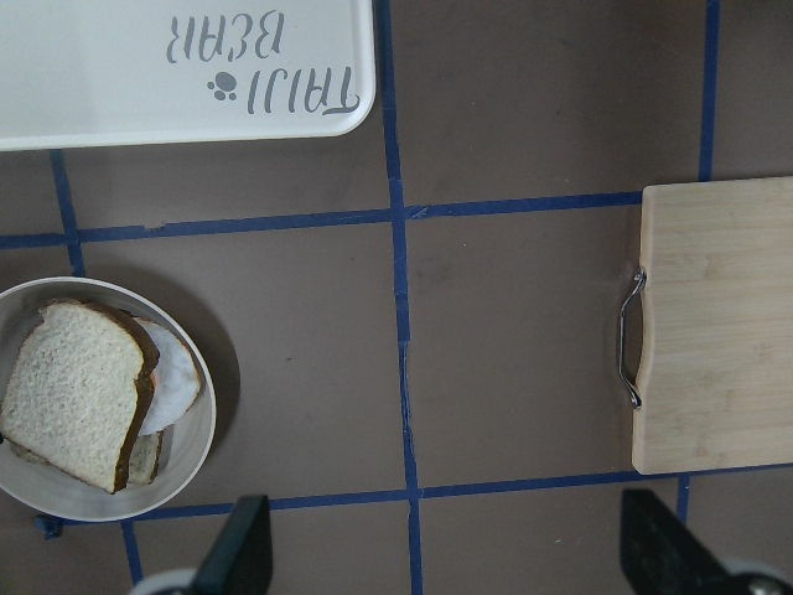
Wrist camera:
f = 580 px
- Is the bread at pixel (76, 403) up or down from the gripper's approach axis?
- Down.
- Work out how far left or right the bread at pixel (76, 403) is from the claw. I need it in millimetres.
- Left 246 millimetres.
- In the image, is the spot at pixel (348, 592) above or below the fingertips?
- Below.
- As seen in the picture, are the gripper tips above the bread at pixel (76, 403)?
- No.
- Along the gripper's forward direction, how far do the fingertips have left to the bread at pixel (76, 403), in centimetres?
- Approx. 25.2 centimetres.
